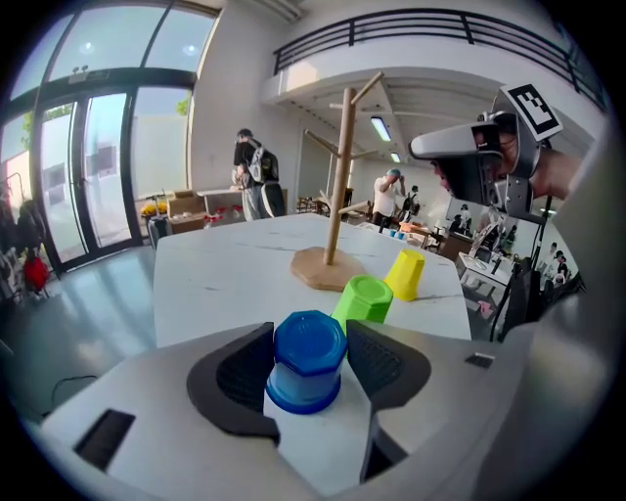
Report the depth value at the surface at x=227, y=124. Report lengths in mm. Just the number.

1776

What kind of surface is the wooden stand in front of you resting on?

A white tabletop

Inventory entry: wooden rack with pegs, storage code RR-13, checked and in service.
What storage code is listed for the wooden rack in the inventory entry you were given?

RR-13

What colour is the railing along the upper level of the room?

Black

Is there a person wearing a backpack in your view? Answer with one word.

Yes

